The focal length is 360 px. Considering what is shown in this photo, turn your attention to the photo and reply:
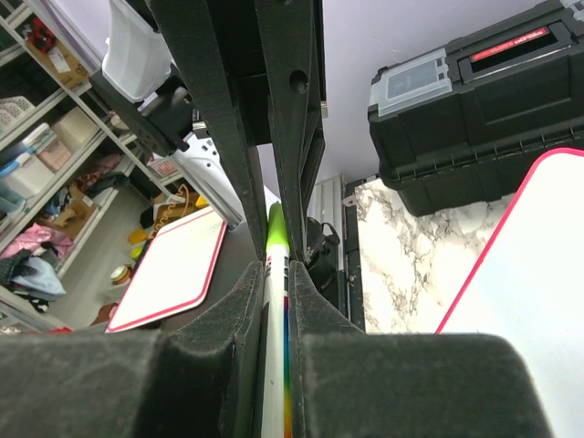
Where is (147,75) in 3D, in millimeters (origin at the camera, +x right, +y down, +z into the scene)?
(-154, -152, 371)

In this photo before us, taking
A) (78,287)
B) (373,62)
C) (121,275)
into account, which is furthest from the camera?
(121,275)

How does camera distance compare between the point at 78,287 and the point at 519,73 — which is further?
the point at 78,287

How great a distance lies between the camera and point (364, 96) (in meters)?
0.701

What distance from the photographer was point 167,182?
2611mm

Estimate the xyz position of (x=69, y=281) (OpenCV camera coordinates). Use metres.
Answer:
(-1.361, 0.367, 2.150)

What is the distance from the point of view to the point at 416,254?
58.3 cm

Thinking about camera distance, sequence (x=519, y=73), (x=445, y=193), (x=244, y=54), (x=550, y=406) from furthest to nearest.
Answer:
1. (x=445, y=193)
2. (x=519, y=73)
3. (x=550, y=406)
4. (x=244, y=54)

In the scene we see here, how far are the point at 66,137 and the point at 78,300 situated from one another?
3.441ft

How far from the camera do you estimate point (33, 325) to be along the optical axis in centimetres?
180.3

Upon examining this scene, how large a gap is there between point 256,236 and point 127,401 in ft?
0.462

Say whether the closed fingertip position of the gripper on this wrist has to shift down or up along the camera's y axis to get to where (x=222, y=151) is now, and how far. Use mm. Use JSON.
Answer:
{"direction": "up", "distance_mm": 51}

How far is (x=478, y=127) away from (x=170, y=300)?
699mm

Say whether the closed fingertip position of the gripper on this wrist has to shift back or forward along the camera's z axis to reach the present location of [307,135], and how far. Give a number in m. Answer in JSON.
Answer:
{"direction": "forward", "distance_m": 0.032}

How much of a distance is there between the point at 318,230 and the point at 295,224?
40.8 cm

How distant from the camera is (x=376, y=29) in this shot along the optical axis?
61.6cm

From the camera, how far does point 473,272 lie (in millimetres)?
408

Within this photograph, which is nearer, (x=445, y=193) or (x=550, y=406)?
(x=550, y=406)

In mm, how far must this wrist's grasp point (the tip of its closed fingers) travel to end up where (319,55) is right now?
106

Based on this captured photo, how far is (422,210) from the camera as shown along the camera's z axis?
61.7 cm

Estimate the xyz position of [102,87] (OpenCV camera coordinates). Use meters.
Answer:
(-0.220, -0.153, 0.406)

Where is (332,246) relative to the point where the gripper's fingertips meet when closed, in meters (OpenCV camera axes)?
(0.079, 0.030, 0.536)

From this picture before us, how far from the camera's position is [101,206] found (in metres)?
2.321

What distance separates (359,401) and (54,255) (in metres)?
2.293

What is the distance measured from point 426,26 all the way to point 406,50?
4.7cm

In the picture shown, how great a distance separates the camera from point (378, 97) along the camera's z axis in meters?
0.558
